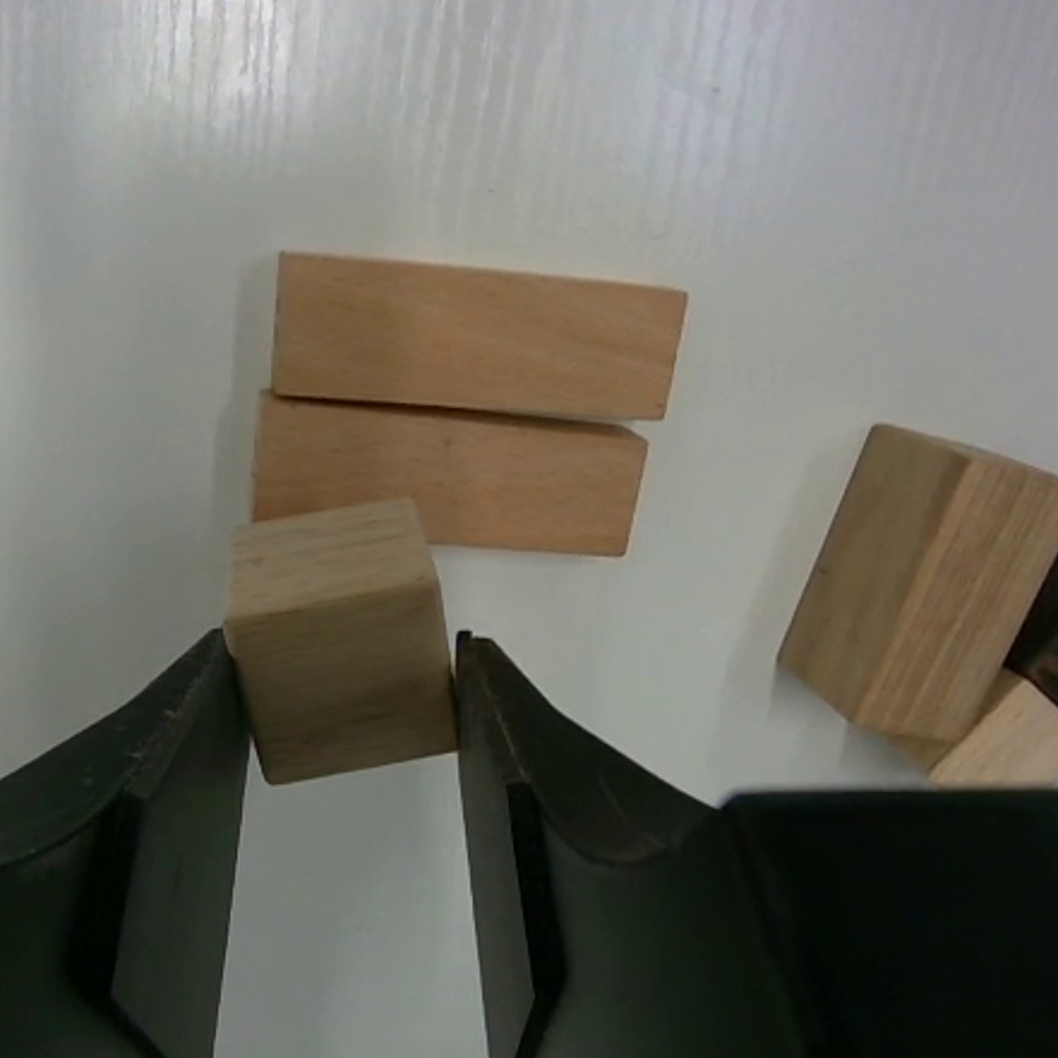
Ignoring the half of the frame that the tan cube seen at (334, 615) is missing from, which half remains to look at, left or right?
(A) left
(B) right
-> A
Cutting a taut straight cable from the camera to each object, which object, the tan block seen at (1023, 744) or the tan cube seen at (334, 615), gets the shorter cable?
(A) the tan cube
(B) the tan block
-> A
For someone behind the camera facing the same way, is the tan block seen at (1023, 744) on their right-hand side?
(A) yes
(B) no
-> A
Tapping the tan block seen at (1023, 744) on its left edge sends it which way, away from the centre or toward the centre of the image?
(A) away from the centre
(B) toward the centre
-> A
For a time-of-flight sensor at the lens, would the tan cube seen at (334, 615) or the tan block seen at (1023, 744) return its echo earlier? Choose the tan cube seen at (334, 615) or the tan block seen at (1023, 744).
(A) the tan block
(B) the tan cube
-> B
